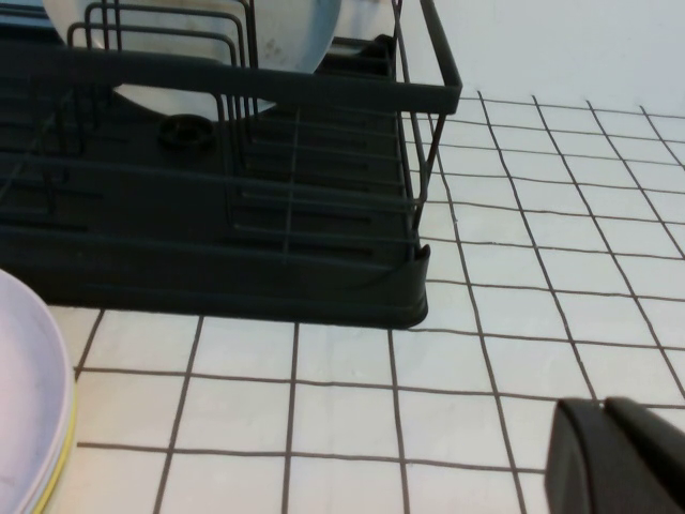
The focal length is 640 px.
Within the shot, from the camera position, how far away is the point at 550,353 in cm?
36.9

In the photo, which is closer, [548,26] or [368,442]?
[368,442]

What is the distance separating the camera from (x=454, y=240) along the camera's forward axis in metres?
0.431

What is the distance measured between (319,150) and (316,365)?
0.184 m

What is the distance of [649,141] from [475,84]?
0.155 meters

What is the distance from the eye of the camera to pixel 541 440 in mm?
326

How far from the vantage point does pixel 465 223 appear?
446mm

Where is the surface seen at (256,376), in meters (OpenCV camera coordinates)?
(-0.040, 0.057, 0.331)

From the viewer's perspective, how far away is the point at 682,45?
1.811 ft

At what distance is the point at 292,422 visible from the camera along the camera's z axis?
314 mm

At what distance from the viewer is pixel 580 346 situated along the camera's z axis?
376 millimetres

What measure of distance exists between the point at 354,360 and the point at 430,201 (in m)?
0.158

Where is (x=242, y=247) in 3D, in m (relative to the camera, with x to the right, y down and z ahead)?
(-0.054, -0.010, 0.383)

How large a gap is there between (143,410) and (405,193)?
234 mm

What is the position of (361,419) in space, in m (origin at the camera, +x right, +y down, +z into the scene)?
(0.014, 0.077, 0.320)

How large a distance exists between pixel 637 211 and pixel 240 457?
34.8 cm

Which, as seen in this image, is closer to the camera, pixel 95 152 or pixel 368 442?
pixel 368 442

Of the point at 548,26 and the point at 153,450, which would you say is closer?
the point at 153,450

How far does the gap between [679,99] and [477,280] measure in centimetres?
32.7

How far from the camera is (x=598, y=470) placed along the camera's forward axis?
0.089m

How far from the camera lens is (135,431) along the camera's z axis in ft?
0.988

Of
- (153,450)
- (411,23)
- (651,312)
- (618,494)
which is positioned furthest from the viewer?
(411,23)

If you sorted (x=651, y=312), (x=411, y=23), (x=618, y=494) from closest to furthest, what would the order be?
1. (x=618, y=494)
2. (x=651, y=312)
3. (x=411, y=23)
